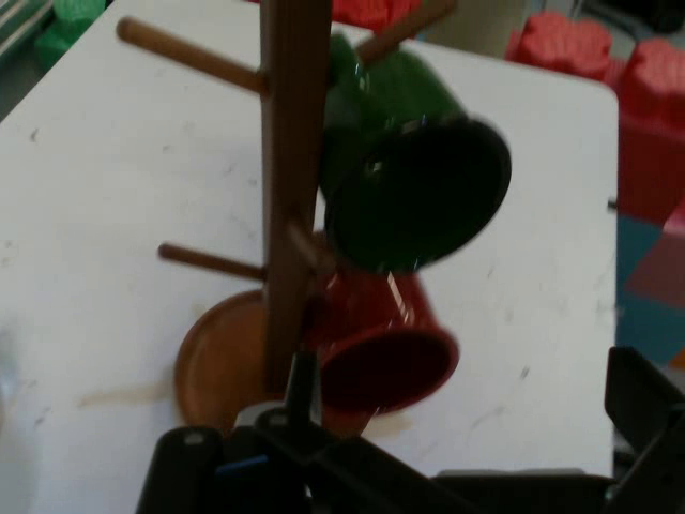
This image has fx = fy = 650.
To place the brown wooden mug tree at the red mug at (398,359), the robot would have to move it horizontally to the right in the image.
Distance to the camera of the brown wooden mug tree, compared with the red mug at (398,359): closer.
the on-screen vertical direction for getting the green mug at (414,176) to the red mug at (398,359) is down
